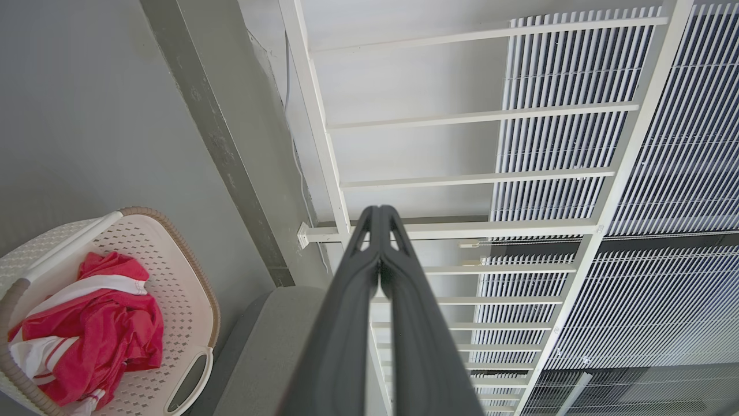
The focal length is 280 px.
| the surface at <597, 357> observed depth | 1.364 m |
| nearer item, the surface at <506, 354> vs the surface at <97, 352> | the surface at <97, 352> |
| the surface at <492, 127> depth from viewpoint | 0.956 m |
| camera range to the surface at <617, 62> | 0.672 m |
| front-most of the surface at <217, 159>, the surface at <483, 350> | the surface at <217, 159> |
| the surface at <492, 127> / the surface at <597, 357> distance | 1.353 m |
